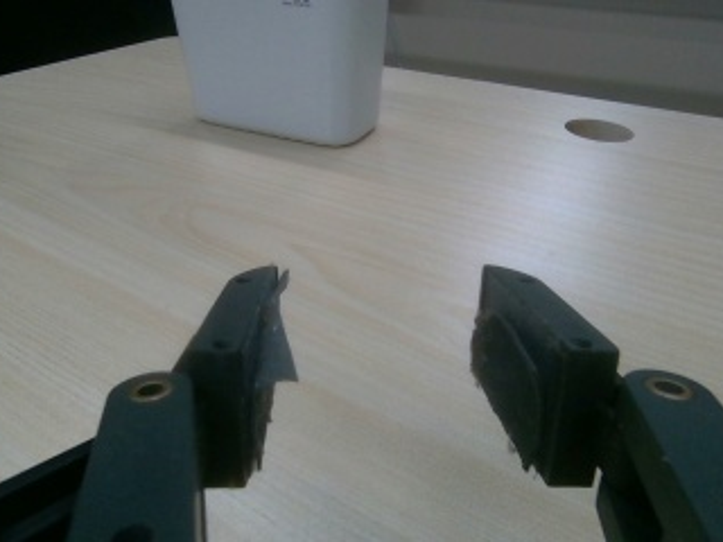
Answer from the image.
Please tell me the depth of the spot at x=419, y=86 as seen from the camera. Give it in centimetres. That's 46.6 centimeters.
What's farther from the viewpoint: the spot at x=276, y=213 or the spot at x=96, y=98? The spot at x=96, y=98 is the more distant one.
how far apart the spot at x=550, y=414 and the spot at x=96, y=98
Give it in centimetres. roughly 46.9 centimeters
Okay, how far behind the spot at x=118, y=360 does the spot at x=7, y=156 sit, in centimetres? Depth difference is 14.2 centimeters.
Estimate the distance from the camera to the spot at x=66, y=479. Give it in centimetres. 6.0 centimeters, roughly.
